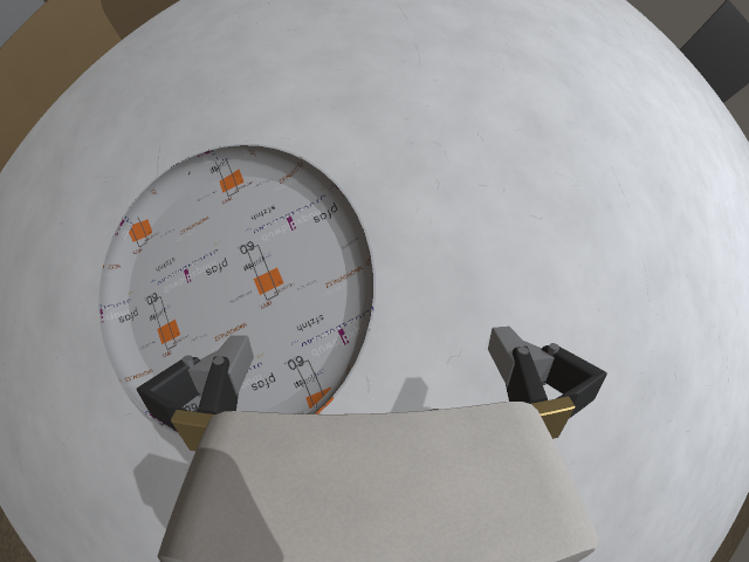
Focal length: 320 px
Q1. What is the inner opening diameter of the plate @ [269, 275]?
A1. around 18 centimeters

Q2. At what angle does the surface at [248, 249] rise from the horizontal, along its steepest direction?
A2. around 0 deg

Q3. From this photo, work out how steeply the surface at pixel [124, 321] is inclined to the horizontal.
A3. around 26 deg

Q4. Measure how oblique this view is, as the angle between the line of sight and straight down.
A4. around 12 deg

